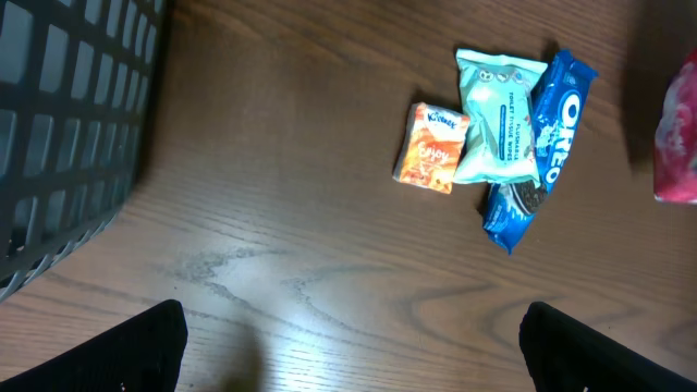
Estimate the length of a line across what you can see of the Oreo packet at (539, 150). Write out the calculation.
Real size ≈ 18.6 cm
Edges: (497, 243), (580, 62)
Size in pixels = √((580 − 497)² + (243 − 62)²) = 199 px
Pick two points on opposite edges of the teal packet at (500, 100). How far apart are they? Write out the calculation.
Real size ≈ 11.7 cm
Edges: (499, 183), (502, 55)
Size in pixels = √((502 − 499)² + (183 − 55)²) = 128 px
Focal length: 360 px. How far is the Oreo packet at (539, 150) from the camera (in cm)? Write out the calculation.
Depth = focal length × real size / size in pixels = 360 × 18.6 / 199 = 33.6 cm
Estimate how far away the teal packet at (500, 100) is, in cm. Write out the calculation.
Depth = focal length × real size / size in pixels = 360 × 11.7 / 128 = 32.9 cm
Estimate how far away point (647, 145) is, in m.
0.383
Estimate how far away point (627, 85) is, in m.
0.370
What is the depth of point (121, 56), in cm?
20.1
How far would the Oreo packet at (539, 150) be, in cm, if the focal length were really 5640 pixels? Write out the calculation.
Depth = focal length × real size / size in pixels = 5640 × 18.6 / 199 = 527.2 cm
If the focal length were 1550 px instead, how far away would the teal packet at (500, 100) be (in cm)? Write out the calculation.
Depth = focal length × real size / size in pixels = 1550 × 11.7 / 128 = 141.7 cm
